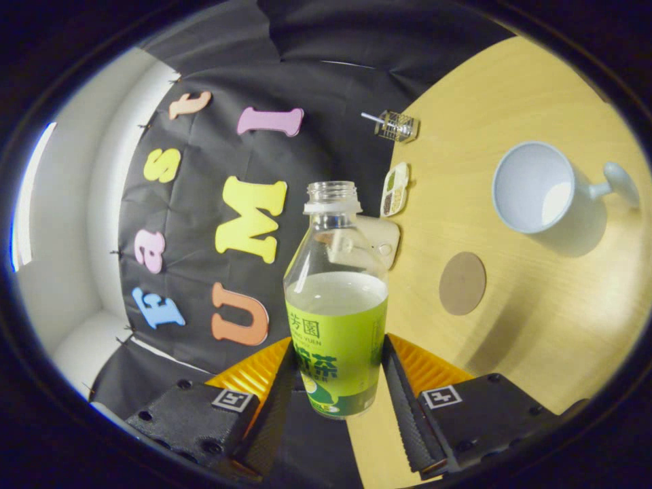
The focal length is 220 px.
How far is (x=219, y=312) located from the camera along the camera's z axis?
88.7 cm

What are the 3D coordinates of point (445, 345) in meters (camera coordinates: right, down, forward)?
(0.183, 0.181, 0.268)

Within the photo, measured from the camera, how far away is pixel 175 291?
0.88 meters

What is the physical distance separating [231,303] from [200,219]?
446 millimetres

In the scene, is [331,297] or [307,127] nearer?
[331,297]

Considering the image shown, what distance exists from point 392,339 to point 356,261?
0.07m

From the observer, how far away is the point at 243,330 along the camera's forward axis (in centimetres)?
89.4

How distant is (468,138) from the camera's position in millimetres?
296

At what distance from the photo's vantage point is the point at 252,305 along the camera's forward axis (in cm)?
88.1

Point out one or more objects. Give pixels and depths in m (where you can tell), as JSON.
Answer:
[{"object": "tabletop", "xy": [532, 326]}, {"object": "glass jar", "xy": [397, 126]}, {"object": "cup", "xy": [534, 189]}, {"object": "bottle", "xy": [337, 299], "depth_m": 0.103}, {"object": "coaster", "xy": [463, 284], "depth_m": 0.269}]

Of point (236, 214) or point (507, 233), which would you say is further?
point (236, 214)

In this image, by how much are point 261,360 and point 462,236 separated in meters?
0.34

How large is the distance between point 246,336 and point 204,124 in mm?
1162

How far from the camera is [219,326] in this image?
0.89 m

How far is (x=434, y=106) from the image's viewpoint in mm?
436

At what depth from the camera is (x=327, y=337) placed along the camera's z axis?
0.339 ft

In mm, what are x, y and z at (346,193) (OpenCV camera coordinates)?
(11, -32, 115)
